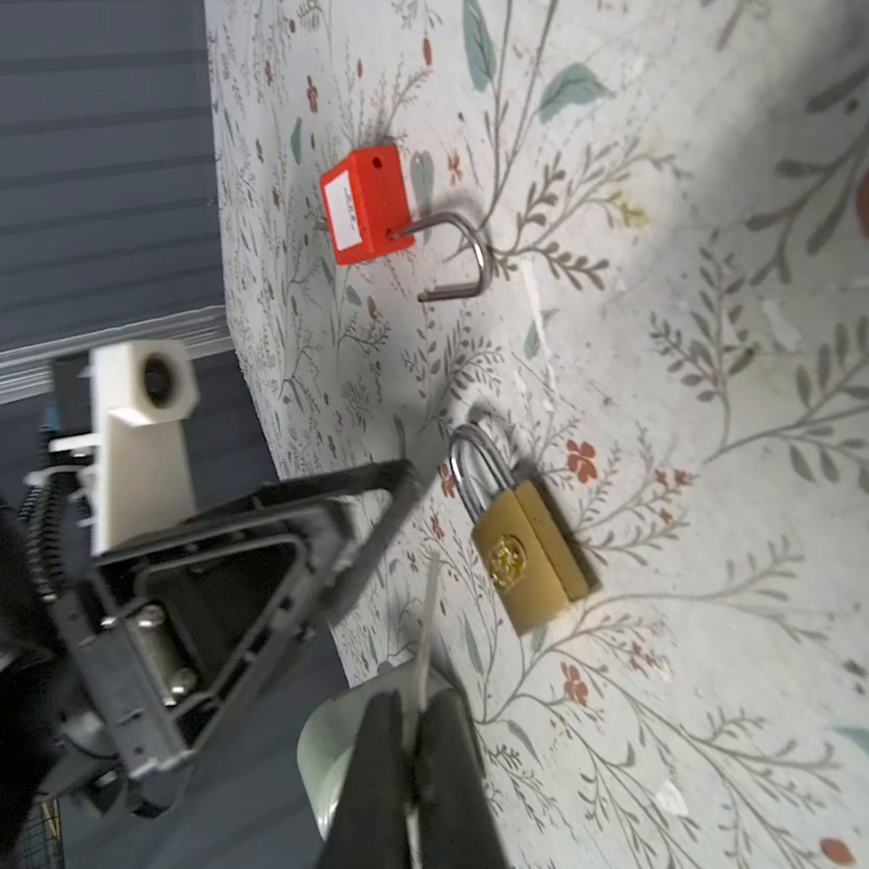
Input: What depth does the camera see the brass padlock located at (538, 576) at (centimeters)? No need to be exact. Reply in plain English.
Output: The brass padlock located at (538, 576) lies at roughly 19 centimeters from the camera.
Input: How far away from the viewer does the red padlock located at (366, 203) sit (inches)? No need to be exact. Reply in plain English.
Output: The camera sees the red padlock located at (366, 203) at a depth of 9 inches.
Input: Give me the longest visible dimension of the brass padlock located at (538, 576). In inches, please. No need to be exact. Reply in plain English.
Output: At its longest, the brass padlock located at (538, 576) measures roughly 3 inches.
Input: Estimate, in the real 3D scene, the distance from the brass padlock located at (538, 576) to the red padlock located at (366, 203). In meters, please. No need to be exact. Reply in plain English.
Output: Going straight from the brass padlock located at (538, 576) to the red padlock located at (366, 203) covers 0.15 meters.
